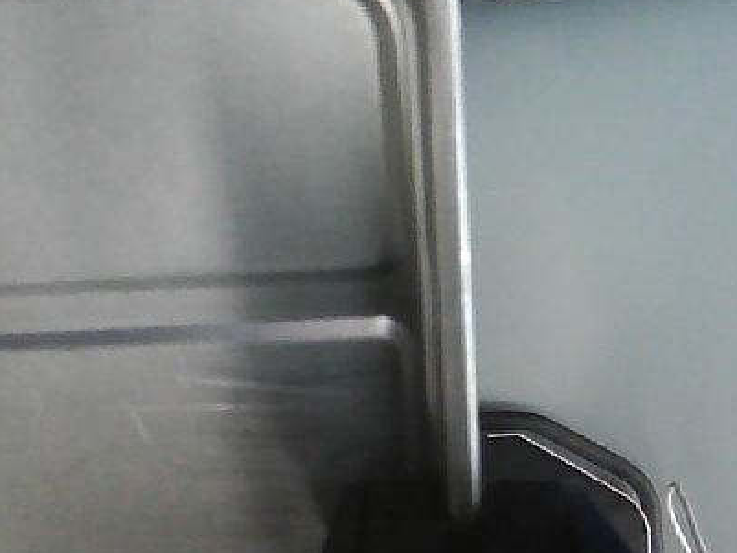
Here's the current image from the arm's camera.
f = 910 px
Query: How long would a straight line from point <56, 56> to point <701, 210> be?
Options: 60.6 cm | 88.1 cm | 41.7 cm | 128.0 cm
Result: 88.1 cm
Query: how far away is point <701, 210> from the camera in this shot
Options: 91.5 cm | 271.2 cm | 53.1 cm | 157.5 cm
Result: 91.5 cm
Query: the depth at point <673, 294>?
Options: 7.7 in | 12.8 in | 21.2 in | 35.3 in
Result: 35.3 in
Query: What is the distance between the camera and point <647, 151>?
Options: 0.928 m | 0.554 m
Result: 0.928 m
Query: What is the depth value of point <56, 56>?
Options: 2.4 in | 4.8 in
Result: 4.8 in
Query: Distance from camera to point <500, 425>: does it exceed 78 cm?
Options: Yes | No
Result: Yes
